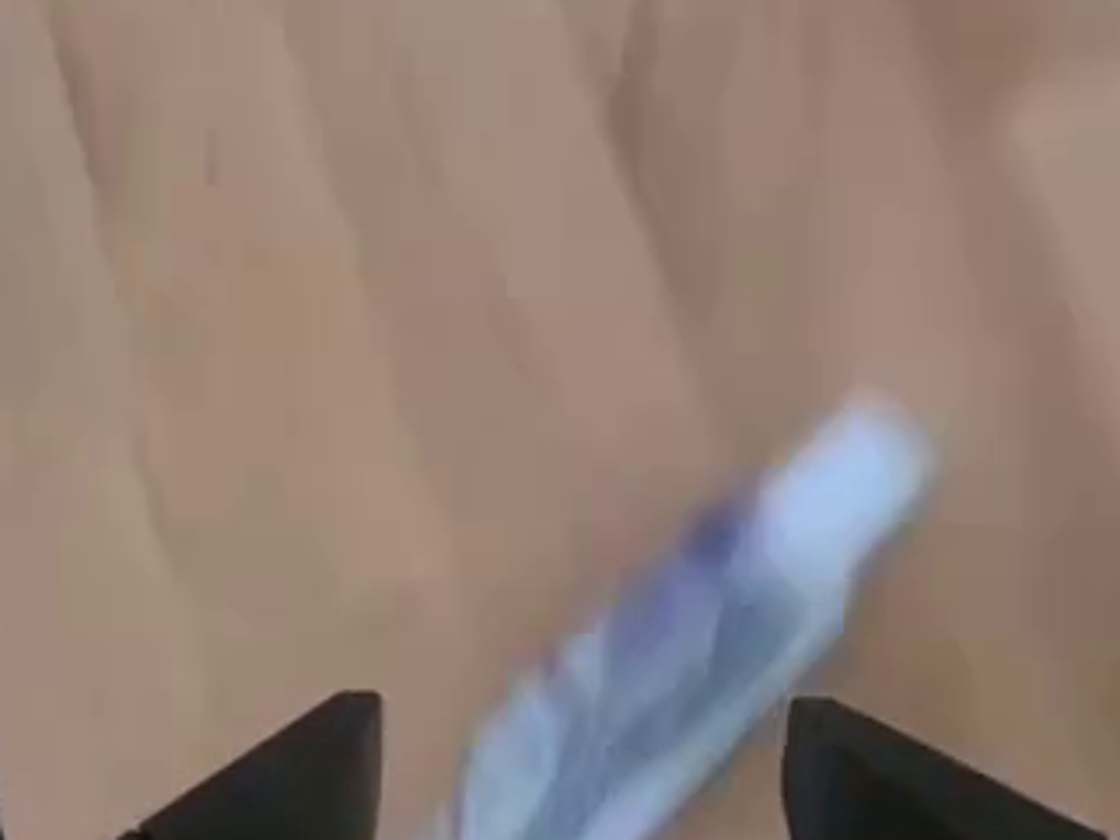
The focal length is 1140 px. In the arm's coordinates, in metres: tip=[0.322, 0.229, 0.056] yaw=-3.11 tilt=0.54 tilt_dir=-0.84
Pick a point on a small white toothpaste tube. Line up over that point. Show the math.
Small white toothpaste tube: pixel (621, 726)
Where the gripper would land: (710, 693)
Offset right in the image ≈ -0.012 m
Offset up in the image ≈ -0.005 m
Image right, in the arm's axes = (cos(yaw), sin(yaw)) = (cos(-3.11), sin(-3.11)) = (-1.000, -0.032)
Image up, in the arm's axes = (-sin(yaw), cos(yaw)) = (0.032, -1.000)
Move = offset right · image right + offset up · image up = -0.012 · (-1.000, -0.032) + (-0.005) · (0.032, -1.000) = (0.012, 0.005) m
New position = tip + move = (0.322, 0.229) + (0.012, 0.005) = (0.334, 0.234) m
Distance to move = √(0.012² + 0.005²) = 0.013 m
Lined up before the move (within 0.02 m)? 0.013 < 0.02, so yes
